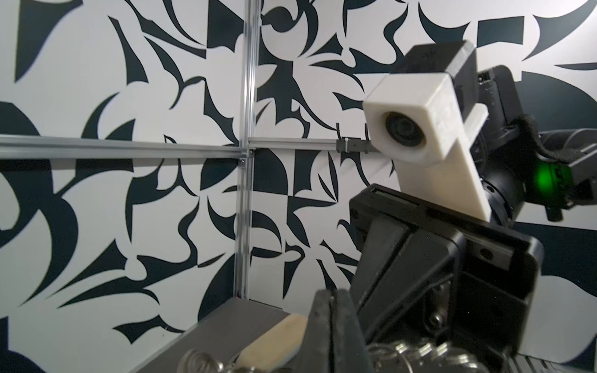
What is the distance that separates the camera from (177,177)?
25.76 inches

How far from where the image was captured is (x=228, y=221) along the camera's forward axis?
831 millimetres

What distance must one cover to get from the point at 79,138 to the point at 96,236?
17.1cm

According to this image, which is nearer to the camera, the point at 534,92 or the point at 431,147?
the point at 431,147

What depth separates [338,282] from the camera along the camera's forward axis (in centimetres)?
74.9

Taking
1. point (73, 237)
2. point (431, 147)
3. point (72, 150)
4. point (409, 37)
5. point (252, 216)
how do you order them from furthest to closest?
point (252, 216) > point (409, 37) > point (73, 237) > point (72, 150) > point (431, 147)

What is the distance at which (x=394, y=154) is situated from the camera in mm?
114

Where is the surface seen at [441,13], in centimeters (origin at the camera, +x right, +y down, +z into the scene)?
(35.9, -40.5, 56.2)

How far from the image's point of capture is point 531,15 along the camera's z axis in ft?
1.58

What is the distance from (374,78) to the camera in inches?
25.62

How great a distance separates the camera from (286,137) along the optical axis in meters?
0.78

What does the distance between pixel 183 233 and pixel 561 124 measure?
2.994ft

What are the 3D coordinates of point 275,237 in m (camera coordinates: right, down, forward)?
(-0.063, 0.145, 0.832)

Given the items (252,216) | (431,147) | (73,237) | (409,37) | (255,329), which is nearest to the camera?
(431,147)

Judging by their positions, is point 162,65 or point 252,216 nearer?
point 162,65

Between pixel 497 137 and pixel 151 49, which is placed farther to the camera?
pixel 151 49

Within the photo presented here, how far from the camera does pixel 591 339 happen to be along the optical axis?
501mm

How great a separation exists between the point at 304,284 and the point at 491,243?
0.73 metres

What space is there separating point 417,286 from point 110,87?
1.957 ft

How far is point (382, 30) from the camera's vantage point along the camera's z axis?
628 millimetres

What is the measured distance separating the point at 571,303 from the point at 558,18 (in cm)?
58.8

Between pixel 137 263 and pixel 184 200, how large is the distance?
6.06 inches

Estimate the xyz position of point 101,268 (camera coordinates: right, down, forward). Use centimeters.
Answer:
(-35.9, 13.8, 54.0)
